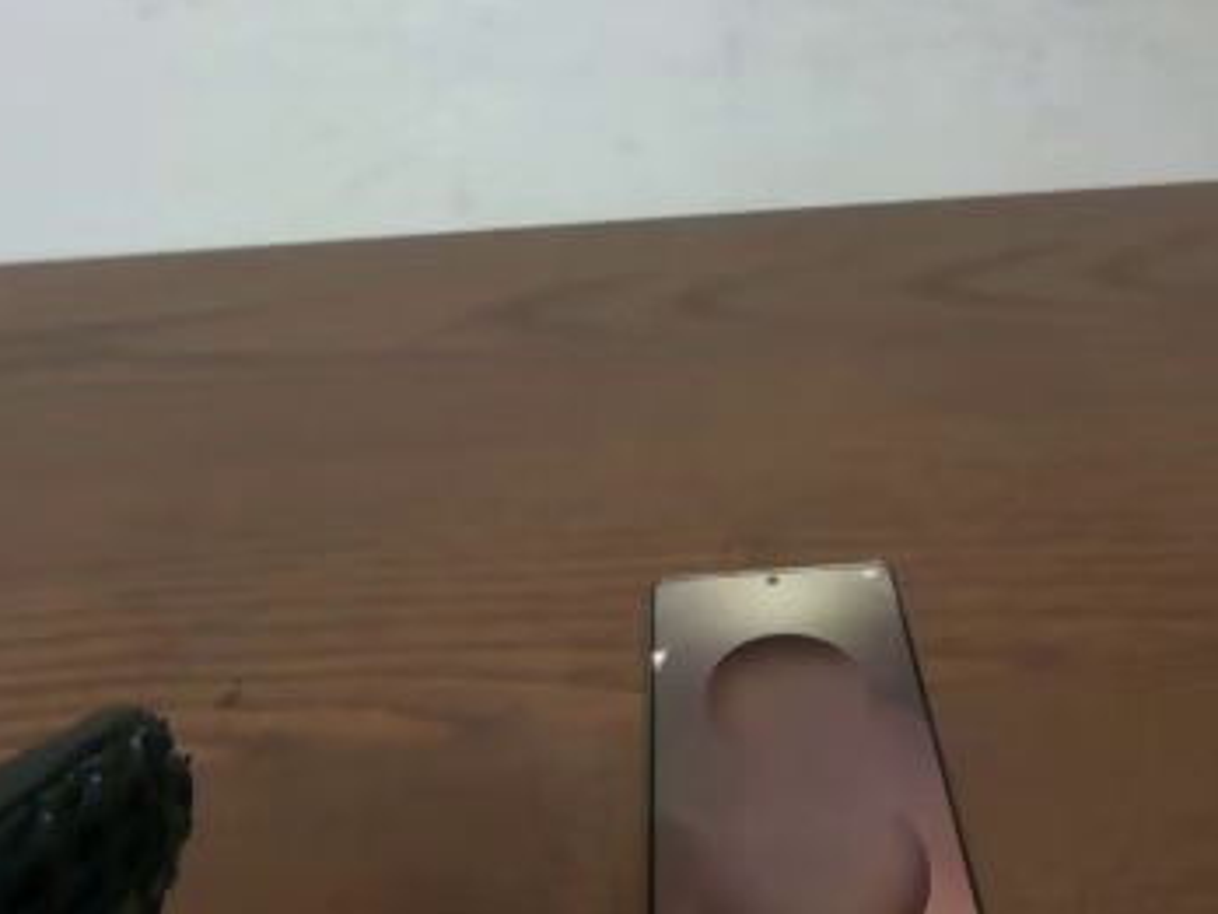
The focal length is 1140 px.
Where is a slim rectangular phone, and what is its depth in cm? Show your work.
Location: (806, 856)
Endpoints: (653, 785), (947, 782)
Span in pixels = √((947 − 653)² + (785 − 782)²) = 294 px
Real span ≈ 7.6 cm
Depth = focal length × real span ÷ span in pixels = 1140 × 7.6 ÷ 294 = 29.5 cm
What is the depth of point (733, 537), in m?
0.387
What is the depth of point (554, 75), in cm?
57.6
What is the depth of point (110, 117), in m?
0.557
